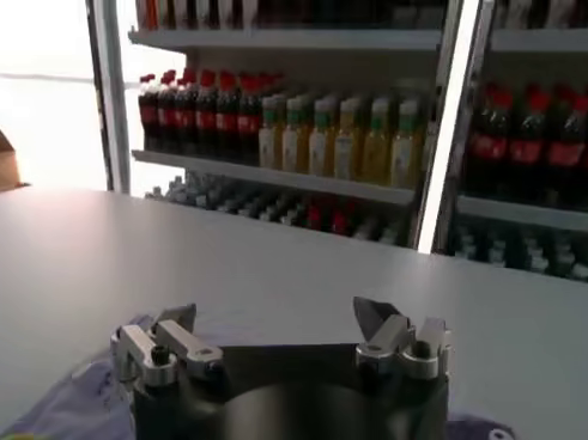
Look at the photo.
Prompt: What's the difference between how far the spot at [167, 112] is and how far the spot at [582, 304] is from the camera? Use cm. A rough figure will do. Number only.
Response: 39

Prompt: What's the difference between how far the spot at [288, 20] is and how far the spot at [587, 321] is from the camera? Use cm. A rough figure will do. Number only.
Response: 29

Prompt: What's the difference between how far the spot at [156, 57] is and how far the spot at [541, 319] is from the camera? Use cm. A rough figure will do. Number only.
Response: 65

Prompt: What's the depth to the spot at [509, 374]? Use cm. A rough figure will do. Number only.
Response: 28

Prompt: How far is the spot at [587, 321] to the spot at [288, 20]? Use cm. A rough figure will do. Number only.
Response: 55

